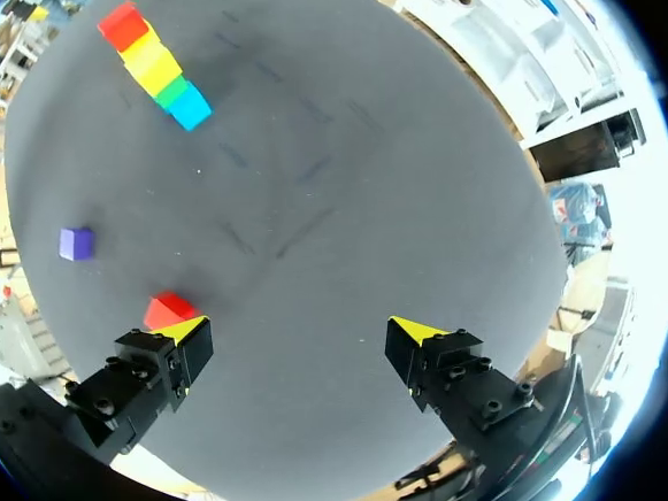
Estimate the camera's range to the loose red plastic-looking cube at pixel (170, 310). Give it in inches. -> 6.0
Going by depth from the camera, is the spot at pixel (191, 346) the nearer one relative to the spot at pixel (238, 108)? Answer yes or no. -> yes
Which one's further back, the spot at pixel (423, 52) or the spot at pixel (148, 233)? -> spot at pixel (423, 52)
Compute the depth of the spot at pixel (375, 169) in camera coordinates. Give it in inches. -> 8.0
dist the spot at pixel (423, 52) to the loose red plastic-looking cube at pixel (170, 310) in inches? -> 14.8
